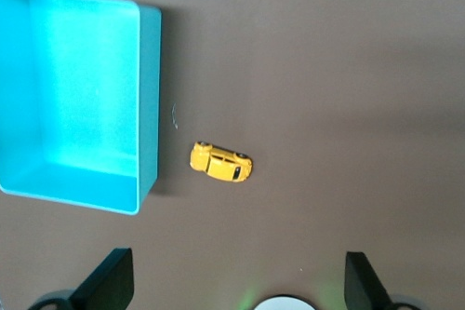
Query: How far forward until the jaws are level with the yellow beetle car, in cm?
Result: about 43.2 cm
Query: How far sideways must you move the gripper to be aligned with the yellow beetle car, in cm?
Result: left: 5.4 cm
